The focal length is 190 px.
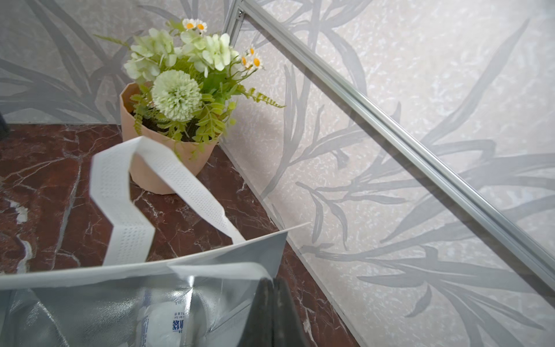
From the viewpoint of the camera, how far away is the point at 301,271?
0.536m

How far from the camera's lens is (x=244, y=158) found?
0.697 meters

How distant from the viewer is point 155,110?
0.325m

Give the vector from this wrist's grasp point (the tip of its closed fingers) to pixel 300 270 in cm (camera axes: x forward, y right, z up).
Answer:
(44.3, 8.0, -19.6)

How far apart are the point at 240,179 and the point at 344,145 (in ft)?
1.132

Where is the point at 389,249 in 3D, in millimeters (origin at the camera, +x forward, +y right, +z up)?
(449, 272, -160)

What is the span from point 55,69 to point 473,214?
0.883m

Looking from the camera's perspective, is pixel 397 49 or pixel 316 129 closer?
pixel 397 49

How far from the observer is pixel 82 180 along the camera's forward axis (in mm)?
408

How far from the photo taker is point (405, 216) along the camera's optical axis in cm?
41.8

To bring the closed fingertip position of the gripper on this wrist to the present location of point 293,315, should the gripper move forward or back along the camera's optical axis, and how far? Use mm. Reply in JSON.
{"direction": "back", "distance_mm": 26}

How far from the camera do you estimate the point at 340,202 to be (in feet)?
1.655

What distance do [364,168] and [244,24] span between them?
0.531 m

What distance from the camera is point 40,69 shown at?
1.413 feet

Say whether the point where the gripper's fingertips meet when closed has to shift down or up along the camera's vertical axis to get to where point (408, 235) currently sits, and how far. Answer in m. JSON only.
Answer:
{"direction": "down", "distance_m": 0.072}

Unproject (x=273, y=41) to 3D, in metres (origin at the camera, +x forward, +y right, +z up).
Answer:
(0.547, 0.005, 0.351)

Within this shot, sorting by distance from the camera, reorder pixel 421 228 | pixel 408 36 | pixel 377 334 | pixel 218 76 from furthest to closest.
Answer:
1. pixel 377 334
2. pixel 421 228
3. pixel 408 36
4. pixel 218 76

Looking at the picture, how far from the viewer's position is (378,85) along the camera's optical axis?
1.349ft

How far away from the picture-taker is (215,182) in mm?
588

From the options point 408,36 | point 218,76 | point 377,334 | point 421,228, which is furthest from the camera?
point 377,334

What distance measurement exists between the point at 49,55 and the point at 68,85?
0.067 m

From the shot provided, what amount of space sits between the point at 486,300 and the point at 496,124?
11.68 inches

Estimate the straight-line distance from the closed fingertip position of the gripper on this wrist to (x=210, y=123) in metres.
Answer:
0.267

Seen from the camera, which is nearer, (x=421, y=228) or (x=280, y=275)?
(x=421, y=228)

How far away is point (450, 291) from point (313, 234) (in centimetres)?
30.2

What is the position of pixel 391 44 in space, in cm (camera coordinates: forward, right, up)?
(38.5, 23.8, 24.2)

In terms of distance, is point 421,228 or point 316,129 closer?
point 421,228
